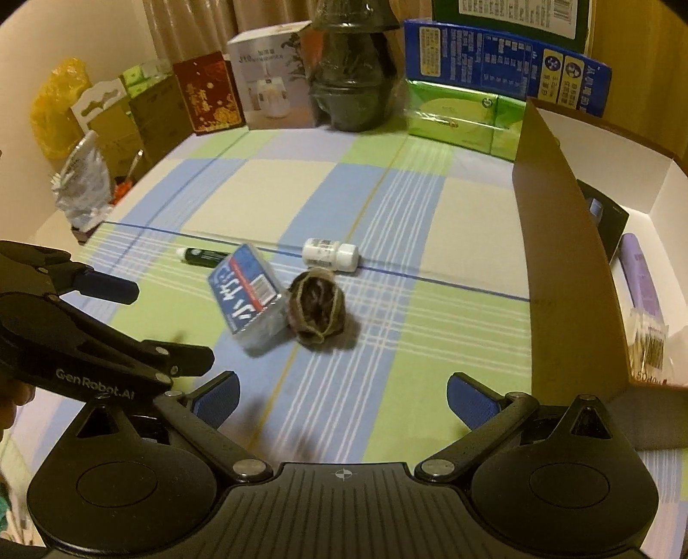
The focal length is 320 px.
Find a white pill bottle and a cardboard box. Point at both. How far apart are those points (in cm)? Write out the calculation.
White pill bottle: at (333, 255), depth: about 28.6 cm
Cardboard box: at (500, 62), depth: about 29.2 cm
Gap in the image plane: about 33.5 cm
Depth gap = 29.2 - 28.6 = 0.6 cm
Straight-line distance = sqrt(gap in the image plane^2 + depth gap^2) = sqrt(33.5^2 + 0.6^2) = 33.5 cm
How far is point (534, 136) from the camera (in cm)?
25.5
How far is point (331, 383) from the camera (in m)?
0.23
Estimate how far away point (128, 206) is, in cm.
42.9
